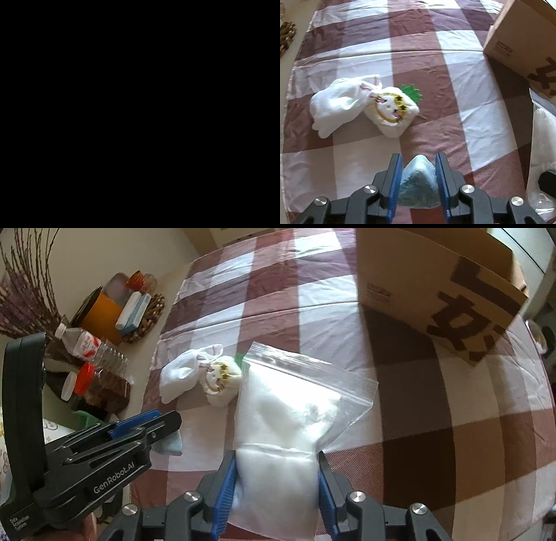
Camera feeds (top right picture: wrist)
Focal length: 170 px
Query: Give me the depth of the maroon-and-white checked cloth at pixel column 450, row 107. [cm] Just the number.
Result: 27.9
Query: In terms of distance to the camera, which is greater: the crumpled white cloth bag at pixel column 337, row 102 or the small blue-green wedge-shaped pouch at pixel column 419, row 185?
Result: crumpled white cloth bag
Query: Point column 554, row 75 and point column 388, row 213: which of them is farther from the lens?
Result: point column 554, row 75
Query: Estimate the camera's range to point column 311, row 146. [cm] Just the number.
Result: 22.2
